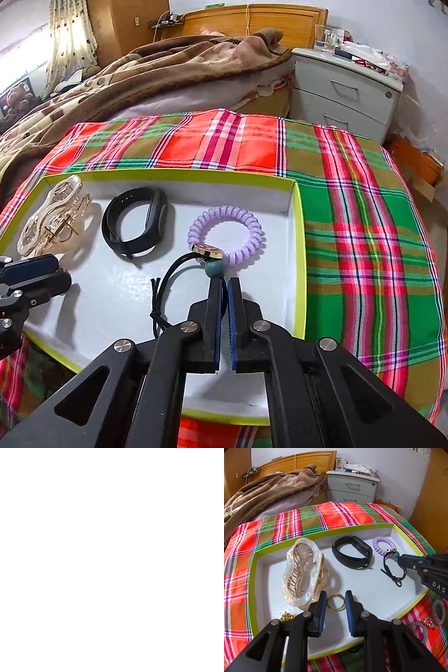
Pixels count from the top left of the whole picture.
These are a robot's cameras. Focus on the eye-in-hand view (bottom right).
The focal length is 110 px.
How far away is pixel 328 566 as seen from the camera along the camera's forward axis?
0.522 ft

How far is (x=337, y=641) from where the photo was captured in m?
0.096

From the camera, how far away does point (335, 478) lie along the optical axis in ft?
2.103

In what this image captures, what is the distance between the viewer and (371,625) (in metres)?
0.061

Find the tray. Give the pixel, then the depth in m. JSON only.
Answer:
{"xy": [256, 578], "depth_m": 0.117}

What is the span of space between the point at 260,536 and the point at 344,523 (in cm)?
20.0

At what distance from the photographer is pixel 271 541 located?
0.622 feet

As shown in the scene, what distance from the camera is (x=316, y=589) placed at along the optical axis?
10.7cm

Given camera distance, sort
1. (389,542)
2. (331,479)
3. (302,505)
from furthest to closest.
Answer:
(331,479) → (302,505) → (389,542)

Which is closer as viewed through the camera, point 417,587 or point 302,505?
point 417,587

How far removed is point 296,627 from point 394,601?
13.5 cm

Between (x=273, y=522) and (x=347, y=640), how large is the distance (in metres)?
0.295

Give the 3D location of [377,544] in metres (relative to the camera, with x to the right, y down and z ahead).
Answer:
(0.083, -0.031, 0.200)

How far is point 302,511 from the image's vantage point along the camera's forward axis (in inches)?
10.32

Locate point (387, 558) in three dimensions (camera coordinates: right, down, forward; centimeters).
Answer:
(9.5, -0.4, 17.9)

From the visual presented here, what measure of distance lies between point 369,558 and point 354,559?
24mm

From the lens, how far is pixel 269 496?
0.373 metres

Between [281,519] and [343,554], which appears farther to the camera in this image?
[281,519]
